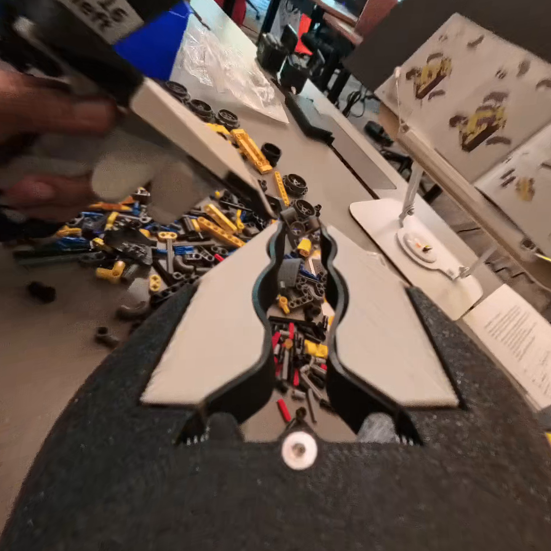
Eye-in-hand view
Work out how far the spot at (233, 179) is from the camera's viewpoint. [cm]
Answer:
About 13.8 centimeters.
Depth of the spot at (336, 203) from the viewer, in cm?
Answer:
About 45.6 centimeters.
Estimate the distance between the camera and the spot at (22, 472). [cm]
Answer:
About 17.0 centimeters.
